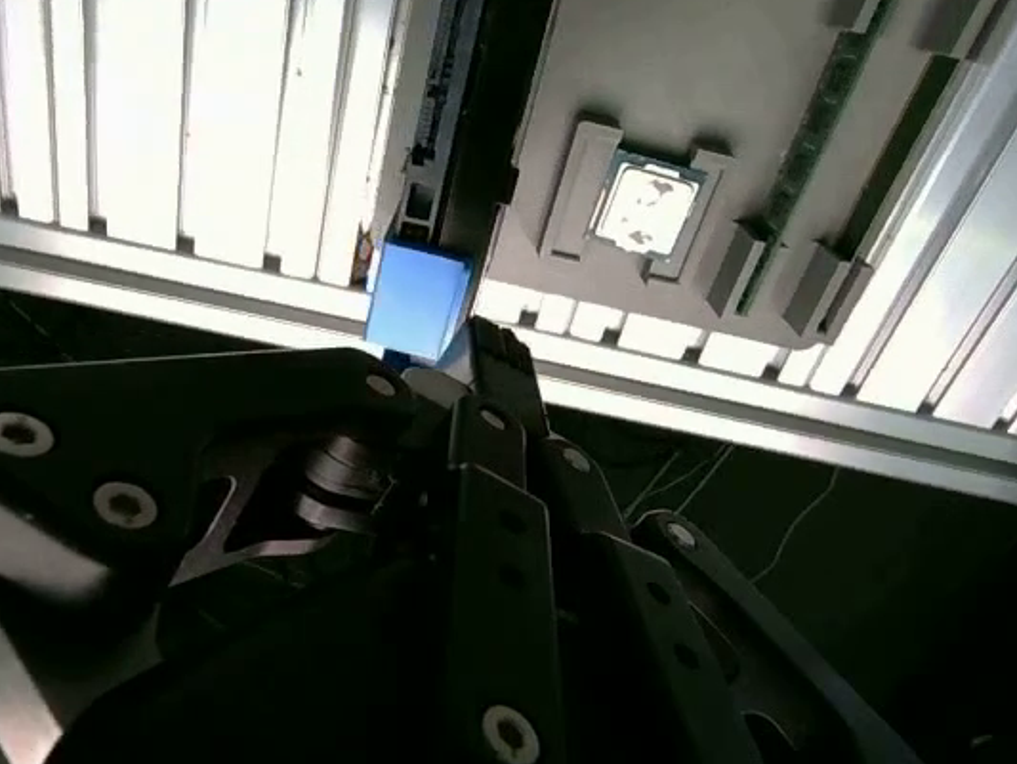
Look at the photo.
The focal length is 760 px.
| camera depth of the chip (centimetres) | 30 |
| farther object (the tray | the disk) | tray |
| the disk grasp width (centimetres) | 2 |
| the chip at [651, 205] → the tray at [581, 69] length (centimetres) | 6 |
